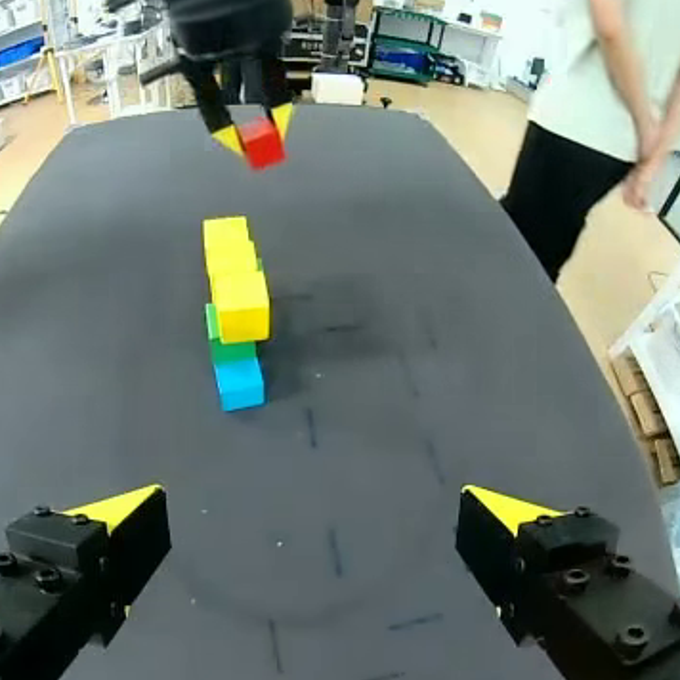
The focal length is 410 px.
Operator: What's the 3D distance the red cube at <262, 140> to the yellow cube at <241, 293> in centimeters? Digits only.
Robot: 15.2
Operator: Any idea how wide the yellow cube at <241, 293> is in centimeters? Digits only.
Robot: 2.9
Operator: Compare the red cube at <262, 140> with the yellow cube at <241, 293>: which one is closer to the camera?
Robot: yellow cube
